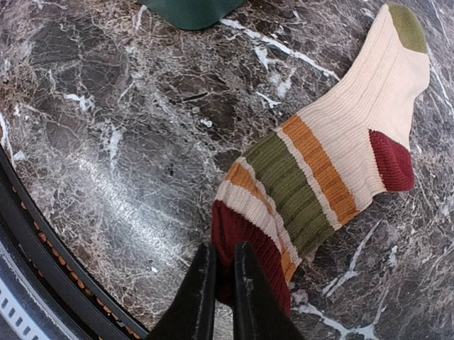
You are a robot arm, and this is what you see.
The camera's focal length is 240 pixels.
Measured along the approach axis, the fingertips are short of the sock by 72 millimetres.
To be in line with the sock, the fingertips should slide 60 millimetres to the right.
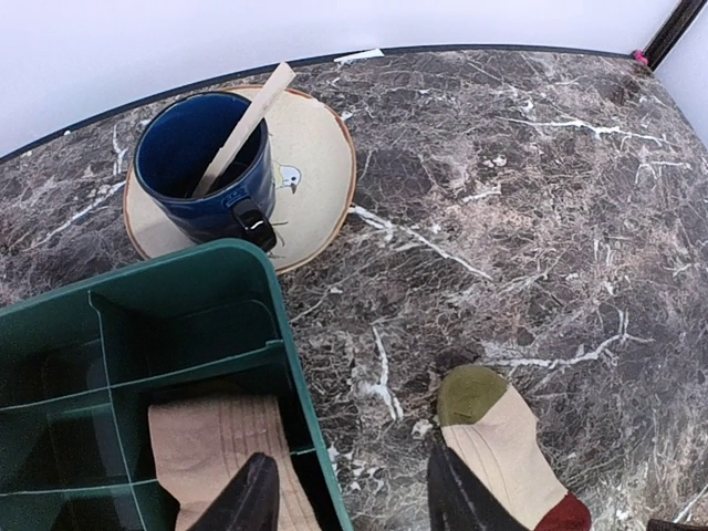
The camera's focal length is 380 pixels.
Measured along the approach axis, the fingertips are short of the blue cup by 203 millimetres.
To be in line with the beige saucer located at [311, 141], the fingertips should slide 31 millimetres to the left.
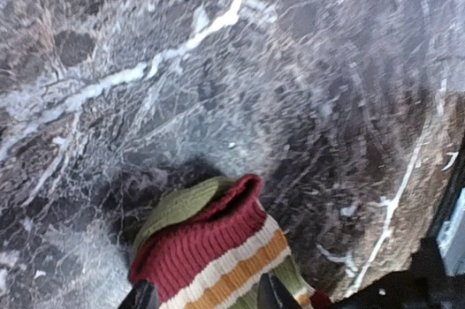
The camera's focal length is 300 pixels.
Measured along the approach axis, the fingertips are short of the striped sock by 43 millimetres.
